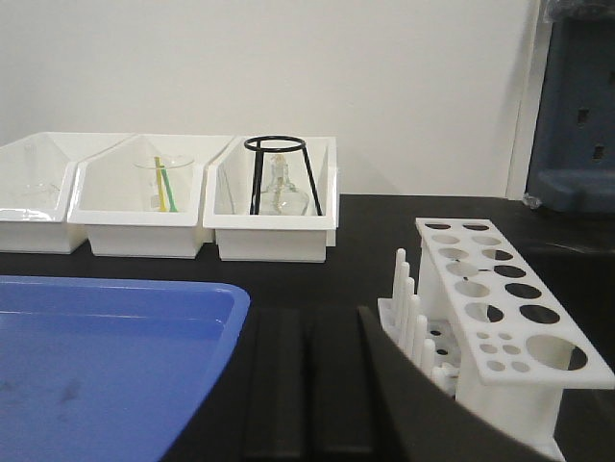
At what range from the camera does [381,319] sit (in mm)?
453

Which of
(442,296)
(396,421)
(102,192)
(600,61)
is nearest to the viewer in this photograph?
(396,421)

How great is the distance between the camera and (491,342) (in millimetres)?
274

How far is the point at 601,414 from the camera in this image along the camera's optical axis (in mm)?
347

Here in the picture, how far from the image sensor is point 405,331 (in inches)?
15.49

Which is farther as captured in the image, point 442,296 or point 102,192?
point 102,192

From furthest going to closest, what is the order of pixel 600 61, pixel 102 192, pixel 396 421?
1. pixel 600 61
2. pixel 102 192
3. pixel 396 421

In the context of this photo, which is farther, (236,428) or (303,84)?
(303,84)

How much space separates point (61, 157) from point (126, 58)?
187 mm

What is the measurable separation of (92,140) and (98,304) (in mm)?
384

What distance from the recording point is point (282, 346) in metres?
0.095

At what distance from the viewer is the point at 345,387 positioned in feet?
0.275

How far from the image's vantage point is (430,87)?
2.477 feet

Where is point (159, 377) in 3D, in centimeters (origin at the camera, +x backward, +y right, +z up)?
(-38.3, -11.6, -12.8)

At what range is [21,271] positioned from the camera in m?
0.559

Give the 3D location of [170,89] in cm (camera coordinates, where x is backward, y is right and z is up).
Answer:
(-78.3, -22.1, 20.7)

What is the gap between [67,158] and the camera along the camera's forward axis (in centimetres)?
76.4

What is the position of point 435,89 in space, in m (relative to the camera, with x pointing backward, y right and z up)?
(-0.756, 0.202, 0.200)

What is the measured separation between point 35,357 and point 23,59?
0.577m

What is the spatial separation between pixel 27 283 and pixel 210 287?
0.179 metres

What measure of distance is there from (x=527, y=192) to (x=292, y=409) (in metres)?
0.790

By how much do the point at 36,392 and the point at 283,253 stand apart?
0.283 meters

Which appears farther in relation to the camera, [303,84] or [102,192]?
[303,84]
